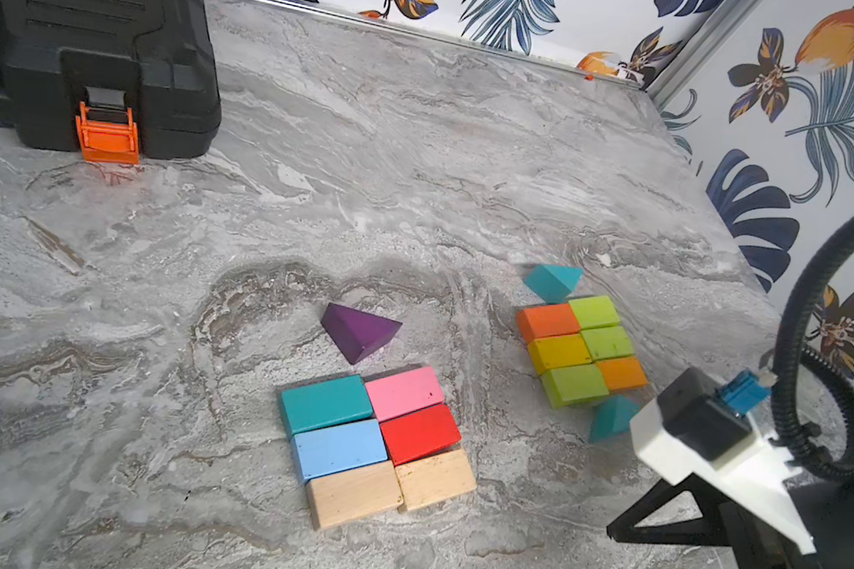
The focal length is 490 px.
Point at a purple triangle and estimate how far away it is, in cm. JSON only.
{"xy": [359, 332], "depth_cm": 37.4}
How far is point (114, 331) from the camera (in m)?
0.32
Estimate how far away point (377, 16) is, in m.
0.60
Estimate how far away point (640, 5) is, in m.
0.71
